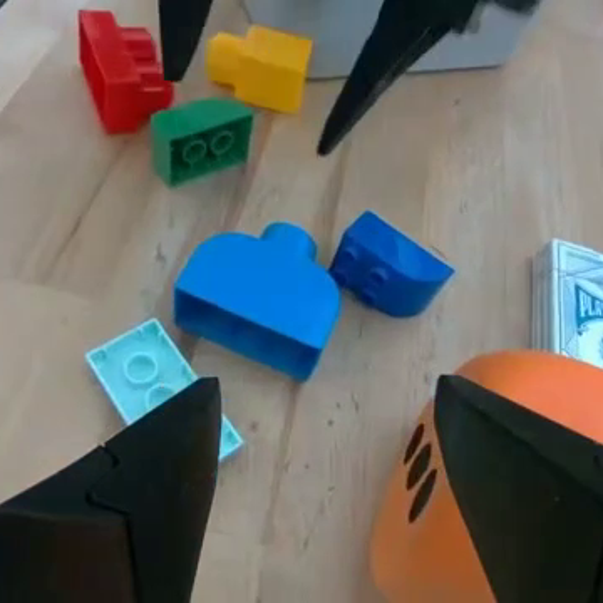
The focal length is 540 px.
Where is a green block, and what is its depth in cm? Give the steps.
Location: (201, 131)
Endpoints: (153, 152), (251, 123)
Span in the image = √((251 − 153)² + (152 − 123)²) = 102 px
True span ≈ 5.2 cm
Distance from the camera = focal length × true span / span in the image = 540 × 5.2 / 102 = 27.5 cm
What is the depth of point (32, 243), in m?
0.247
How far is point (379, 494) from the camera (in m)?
0.212
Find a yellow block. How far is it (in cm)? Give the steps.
Location: (258, 64)
Endpoints: (208, 53), (305, 77)
Span in the image = √((305 − 208)² + (77 − 53)²) = 100 px
True span ≈ 5.7 cm
Distance from the camera = focal length × true span / span in the image = 540 × 5.7 / 100 = 30.8 cm
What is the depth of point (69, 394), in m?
0.214
